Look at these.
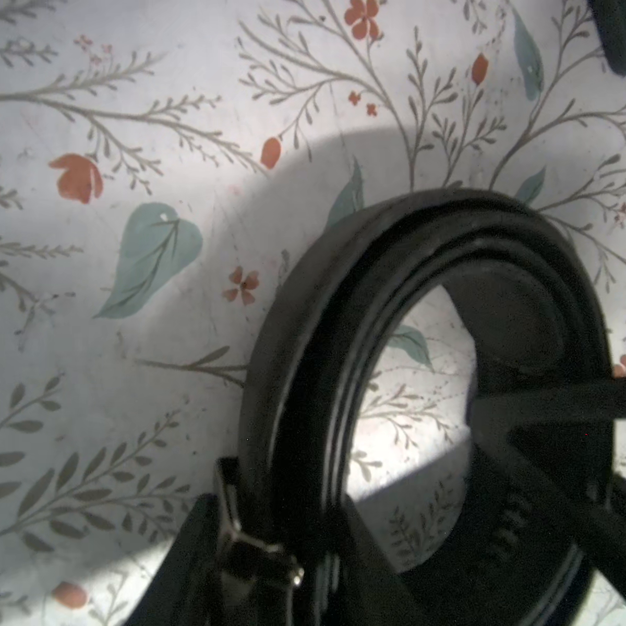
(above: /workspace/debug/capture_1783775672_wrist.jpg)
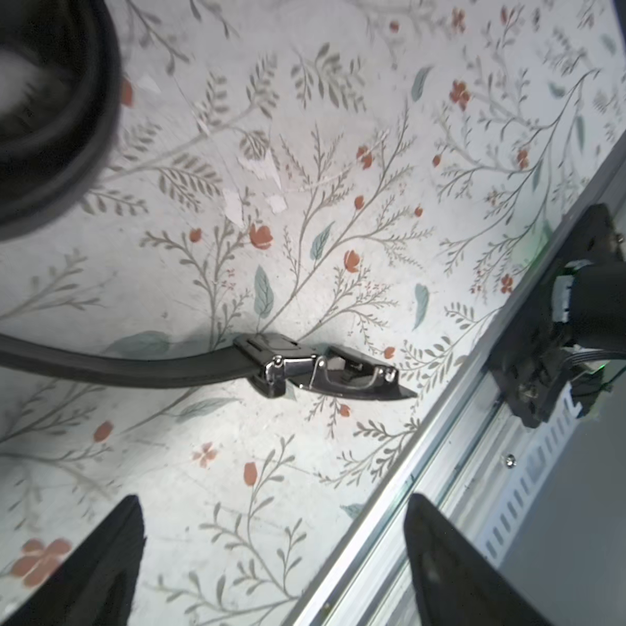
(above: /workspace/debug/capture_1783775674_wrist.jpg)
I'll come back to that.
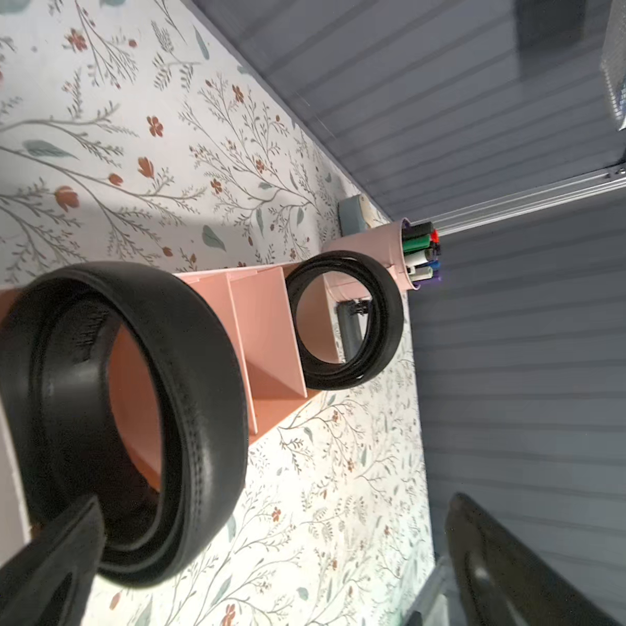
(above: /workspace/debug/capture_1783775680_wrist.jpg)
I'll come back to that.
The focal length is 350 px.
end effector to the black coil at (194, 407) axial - 25 mm.
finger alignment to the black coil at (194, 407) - Left by 25 mm; up by 12 mm.
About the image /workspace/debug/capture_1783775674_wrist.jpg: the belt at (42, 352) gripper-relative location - Left by 86 mm; up by 16 mm; forward by 49 mm.
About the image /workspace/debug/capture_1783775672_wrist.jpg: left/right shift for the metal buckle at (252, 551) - Left by 4 mm.
